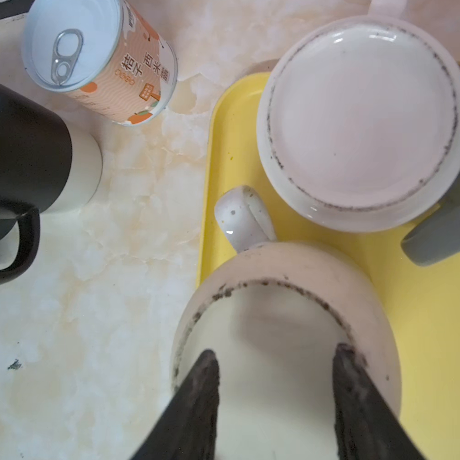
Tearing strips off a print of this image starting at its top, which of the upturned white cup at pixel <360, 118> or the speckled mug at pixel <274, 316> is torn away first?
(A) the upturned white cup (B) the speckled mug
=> (A)
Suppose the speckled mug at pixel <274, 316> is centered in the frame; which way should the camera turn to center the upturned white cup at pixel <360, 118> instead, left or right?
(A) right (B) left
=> (A)
